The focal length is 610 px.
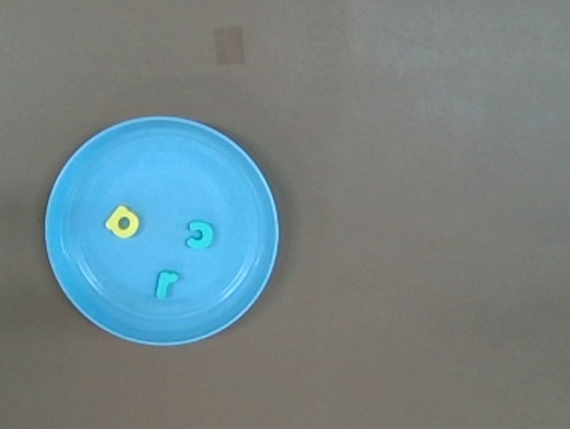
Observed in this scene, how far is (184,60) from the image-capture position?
510 millimetres

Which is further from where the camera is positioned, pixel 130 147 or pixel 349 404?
pixel 349 404

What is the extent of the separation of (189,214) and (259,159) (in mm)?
78

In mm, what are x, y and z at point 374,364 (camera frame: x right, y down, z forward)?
(82, 140, 572)

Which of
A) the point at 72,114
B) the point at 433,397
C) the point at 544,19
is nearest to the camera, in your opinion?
the point at 72,114

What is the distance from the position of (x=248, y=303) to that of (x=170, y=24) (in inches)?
9.73

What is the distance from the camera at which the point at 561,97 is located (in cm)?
55.2

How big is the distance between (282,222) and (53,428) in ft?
0.95

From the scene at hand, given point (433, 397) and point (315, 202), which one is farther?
point (433, 397)

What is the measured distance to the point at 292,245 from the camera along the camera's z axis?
1.790ft

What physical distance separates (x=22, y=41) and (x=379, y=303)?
1.276 ft

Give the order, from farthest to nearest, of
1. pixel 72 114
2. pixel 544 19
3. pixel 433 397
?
pixel 433 397 → pixel 544 19 → pixel 72 114

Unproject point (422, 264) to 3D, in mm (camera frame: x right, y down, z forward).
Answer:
(124, 46, 562)

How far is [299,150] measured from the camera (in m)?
0.53

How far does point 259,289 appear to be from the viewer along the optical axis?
20.60 inches

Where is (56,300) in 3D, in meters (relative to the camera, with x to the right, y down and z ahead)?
(-0.207, 0.078, 0.529)

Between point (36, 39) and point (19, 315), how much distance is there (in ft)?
0.80

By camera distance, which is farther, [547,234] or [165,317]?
[547,234]

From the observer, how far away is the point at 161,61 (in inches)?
20.01

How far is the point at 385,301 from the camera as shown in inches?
22.19

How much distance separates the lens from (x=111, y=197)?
514 mm

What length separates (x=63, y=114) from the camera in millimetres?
505

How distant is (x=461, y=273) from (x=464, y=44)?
0.665 feet
